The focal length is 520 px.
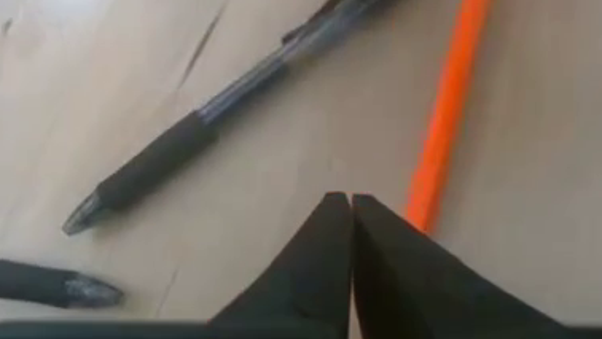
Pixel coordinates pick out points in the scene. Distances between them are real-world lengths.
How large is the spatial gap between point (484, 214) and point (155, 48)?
4.71 inches

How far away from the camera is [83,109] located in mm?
177

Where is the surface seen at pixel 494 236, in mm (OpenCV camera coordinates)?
(49, 17, 132)

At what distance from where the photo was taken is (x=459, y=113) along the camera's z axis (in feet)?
0.467

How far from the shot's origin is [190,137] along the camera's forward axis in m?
0.157

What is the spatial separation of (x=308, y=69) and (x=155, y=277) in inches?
3.04

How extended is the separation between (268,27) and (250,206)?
0.060 meters

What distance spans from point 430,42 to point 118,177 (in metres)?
0.103

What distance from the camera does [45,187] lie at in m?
0.171

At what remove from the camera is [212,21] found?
0.174 metres

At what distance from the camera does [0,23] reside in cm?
20.1

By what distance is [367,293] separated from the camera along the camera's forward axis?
86 millimetres

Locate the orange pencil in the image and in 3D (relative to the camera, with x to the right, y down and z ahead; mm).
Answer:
[448, 85], at (41, -24, 144)

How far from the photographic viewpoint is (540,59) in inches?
5.57

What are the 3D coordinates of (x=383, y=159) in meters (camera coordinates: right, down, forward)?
(0.023, -0.003, 0.144)

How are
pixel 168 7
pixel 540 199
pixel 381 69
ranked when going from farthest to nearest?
pixel 168 7
pixel 381 69
pixel 540 199

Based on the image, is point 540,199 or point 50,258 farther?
point 50,258

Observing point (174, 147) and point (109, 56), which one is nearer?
point (174, 147)
